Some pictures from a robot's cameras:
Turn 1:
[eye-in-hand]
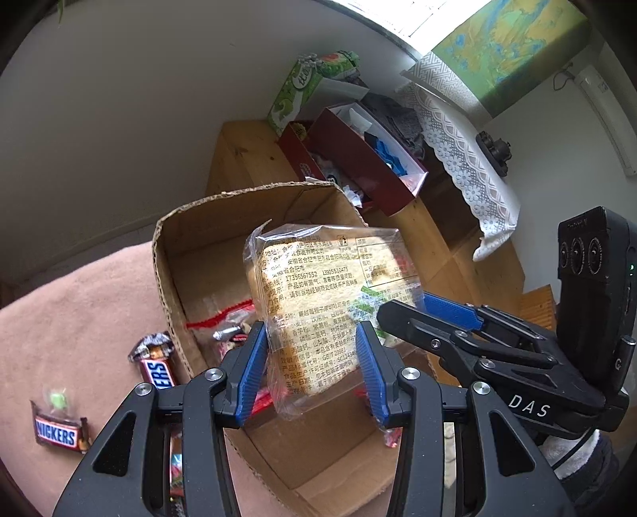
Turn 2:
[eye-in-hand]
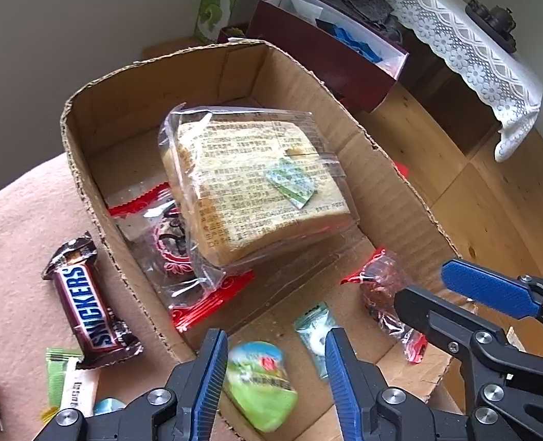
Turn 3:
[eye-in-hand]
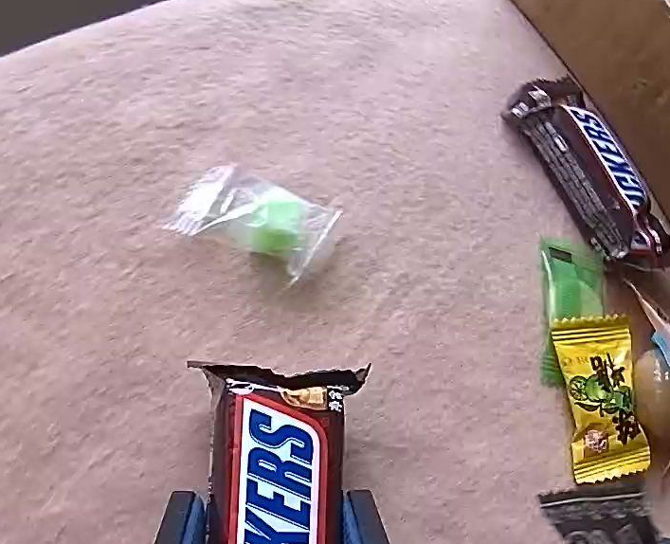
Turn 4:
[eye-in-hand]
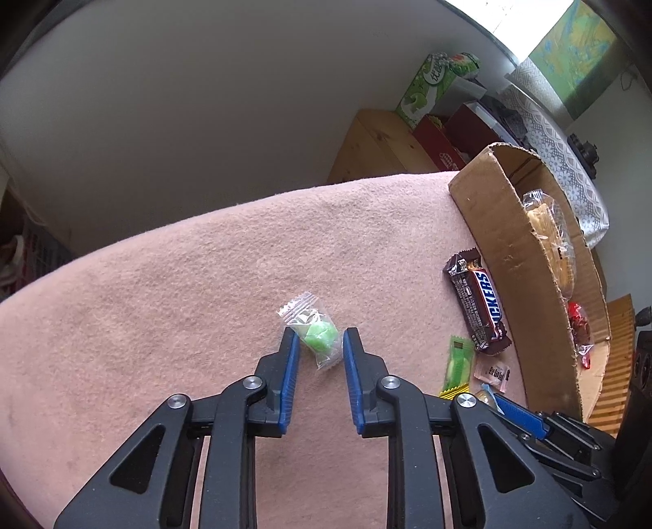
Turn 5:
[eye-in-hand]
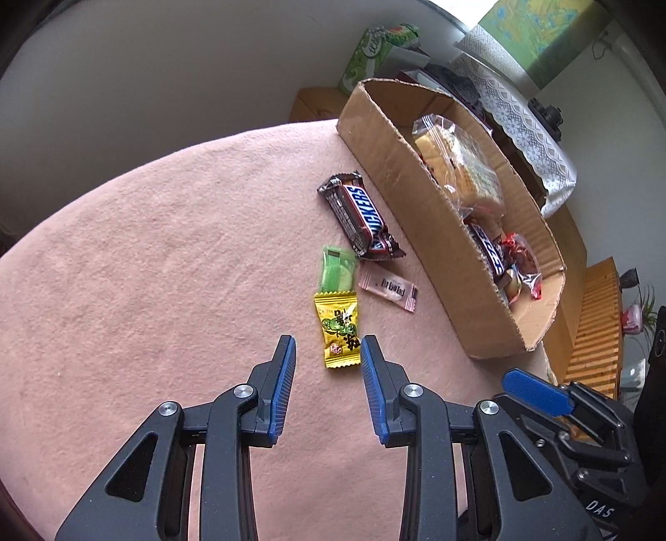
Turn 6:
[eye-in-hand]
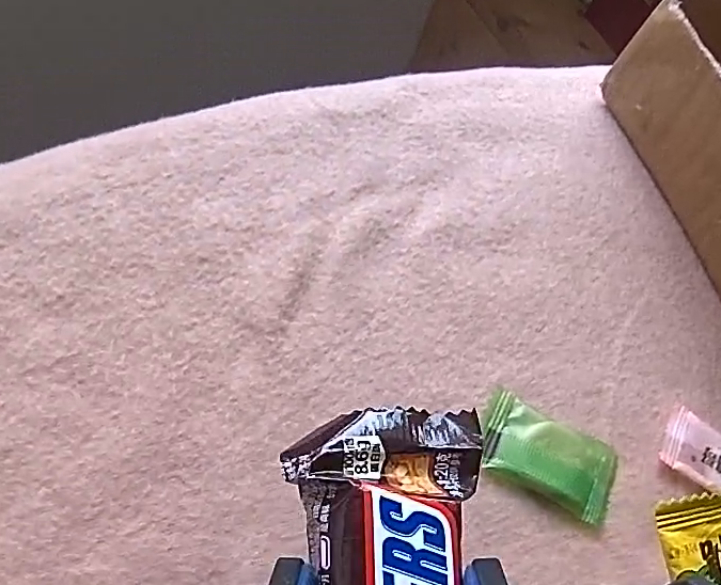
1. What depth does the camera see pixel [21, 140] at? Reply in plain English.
The range from the camera to pixel [21, 140] is 68.8cm.
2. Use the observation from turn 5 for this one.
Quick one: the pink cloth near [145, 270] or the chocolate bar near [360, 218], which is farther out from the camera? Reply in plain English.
Of the chocolate bar near [360, 218] and the pink cloth near [145, 270], the one sitting further away is the chocolate bar.
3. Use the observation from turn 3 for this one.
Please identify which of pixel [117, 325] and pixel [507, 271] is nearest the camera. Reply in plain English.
Measured from the camera, the closer of pixel [117, 325] and pixel [507, 271] is pixel [117, 325].
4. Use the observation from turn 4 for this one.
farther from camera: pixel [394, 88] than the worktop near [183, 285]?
yes
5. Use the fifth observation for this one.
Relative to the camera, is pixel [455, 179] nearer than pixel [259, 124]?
yes
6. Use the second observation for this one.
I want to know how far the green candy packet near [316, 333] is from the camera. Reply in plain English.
The camera is separated from the green candy packet near [316, 333] by 19.3cm.
